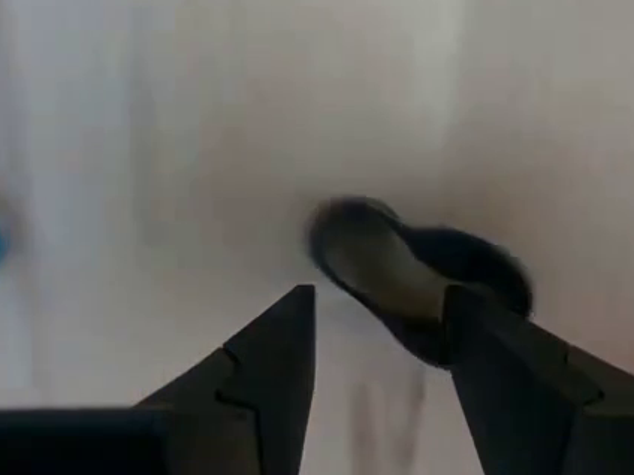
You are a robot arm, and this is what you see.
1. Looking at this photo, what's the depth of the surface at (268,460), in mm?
64 mm or so.
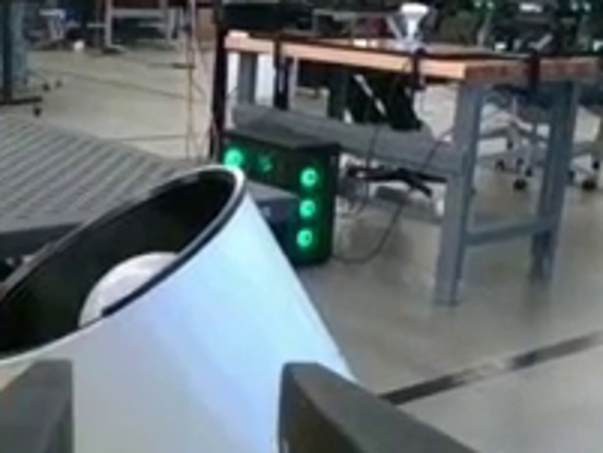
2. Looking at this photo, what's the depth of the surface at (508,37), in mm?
3614 mm or so.
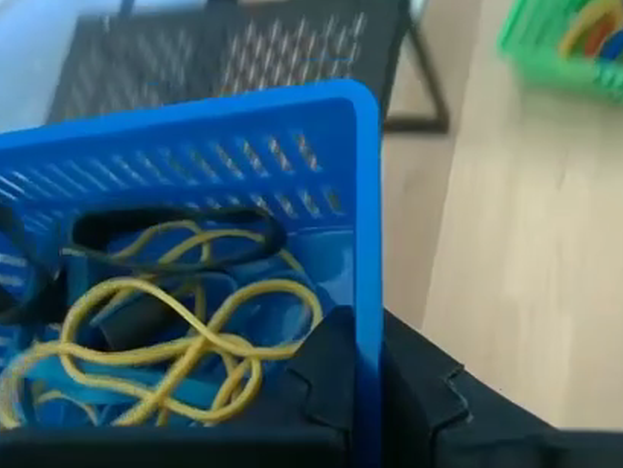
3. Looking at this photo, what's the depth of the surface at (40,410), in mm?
164 mm or so.
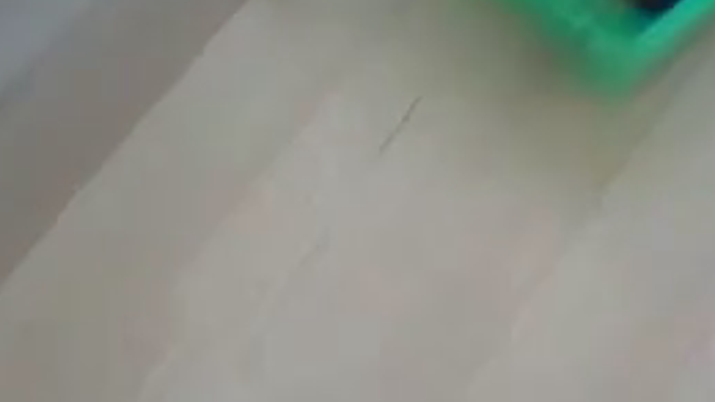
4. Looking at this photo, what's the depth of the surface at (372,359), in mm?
264 mm or so.
